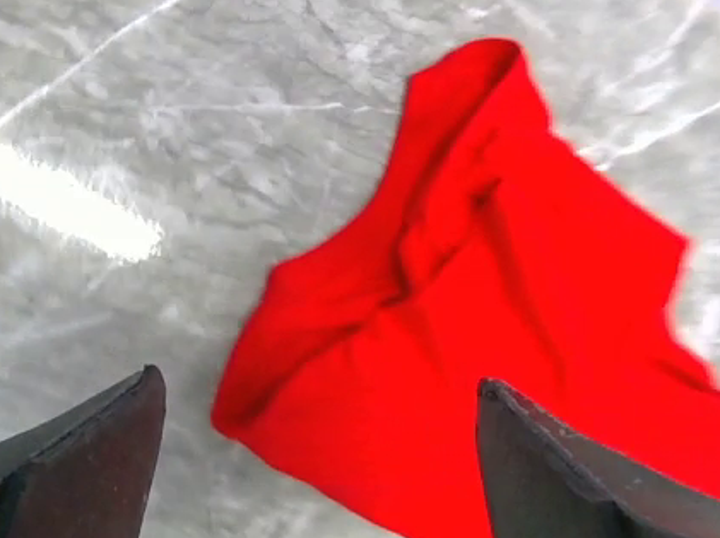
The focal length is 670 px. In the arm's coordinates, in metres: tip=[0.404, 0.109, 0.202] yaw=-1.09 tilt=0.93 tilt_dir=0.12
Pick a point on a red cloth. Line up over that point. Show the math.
Red cloth: at (496, 260)
Going straight down, the gripper lands at: (167, 337)
Error right in the image: about 0.170 m
Error up in the image: about 0.041 m
Image right, in the arm's axes = (cos(yaw), sin(yaw)) = (cos(-1.09), sin(-1.09)) = (0.462, -0.887)
Image up, in the arm's axes = (-sin(yaw), cos(yaw)) = (0.887, 0.462)
Move = error right * image right + error up * image up = 0.170 * (0.462, -0.887) + 0.041 * (0.887, 0.462) = (0.115, -0.132) m
Goal = tip + move = (0.404, 0.109) + (0.115, -0.132) = (0.519, -0.023) m
Length of the move = sqrt(0.115^2 + (-0.132)^2) = 0.175 m
Lined up before the move (within 0.02 m)? 0.175 >= 0.02, so no
